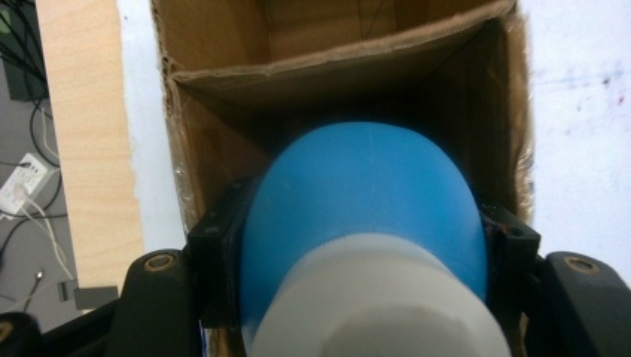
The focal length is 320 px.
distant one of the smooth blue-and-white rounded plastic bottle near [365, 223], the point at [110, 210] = the point at [110, 210]
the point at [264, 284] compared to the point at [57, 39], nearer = the point at [264, 284]
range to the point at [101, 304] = 306 mm
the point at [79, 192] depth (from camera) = 299 mm
